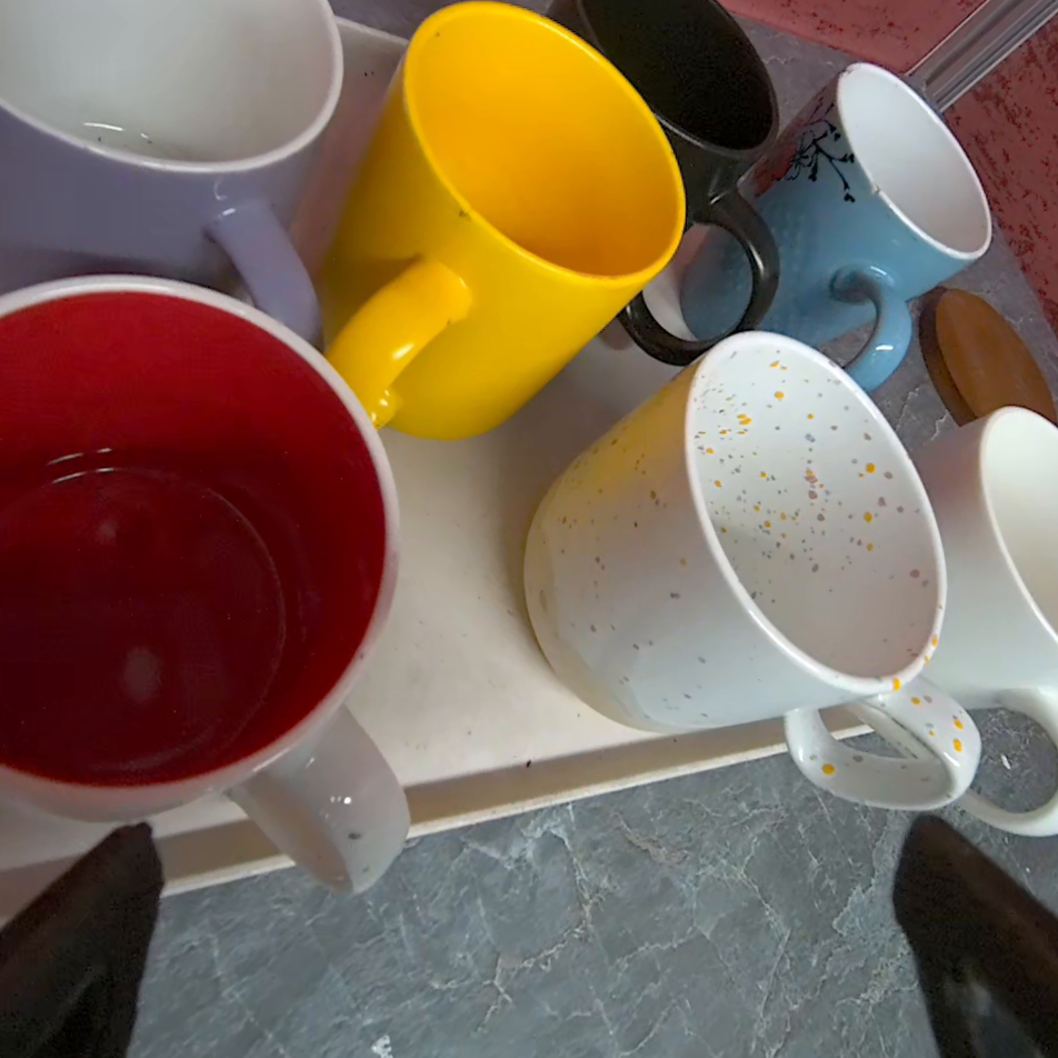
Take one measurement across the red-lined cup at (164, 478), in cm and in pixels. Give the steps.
Actual span ~ 8.4 cm
Endpoints: (75, 817), (213, 293)
Span in pixels = sqrt((213 - 75)**2 + (817 - 293)**2) = 542 px
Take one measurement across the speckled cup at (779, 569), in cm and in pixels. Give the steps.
Actual span ~ 9.7 cm
Endpoints: (727, 724), (846, 374)
Span in pixels = sqrt((846 - 727)**2 + (724 - 374)**2) = 370 px
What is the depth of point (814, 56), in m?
0.53
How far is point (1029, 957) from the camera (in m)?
0.07
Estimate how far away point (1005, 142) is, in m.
0.64
